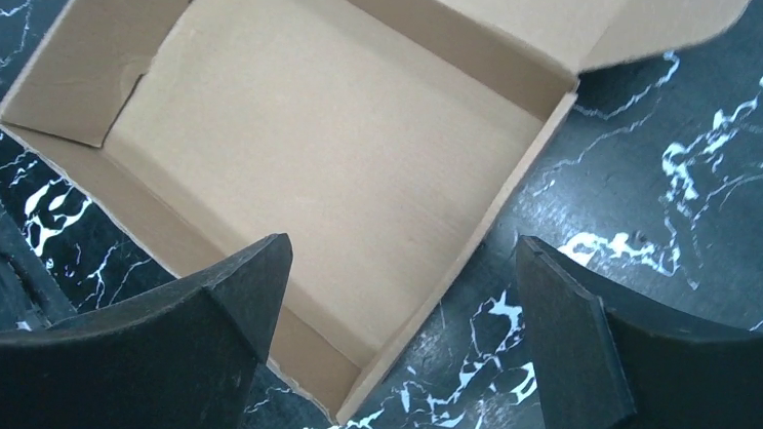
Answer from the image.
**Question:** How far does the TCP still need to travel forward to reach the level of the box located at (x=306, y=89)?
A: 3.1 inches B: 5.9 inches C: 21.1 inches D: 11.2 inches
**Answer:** B

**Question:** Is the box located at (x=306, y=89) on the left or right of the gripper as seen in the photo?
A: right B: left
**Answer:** B

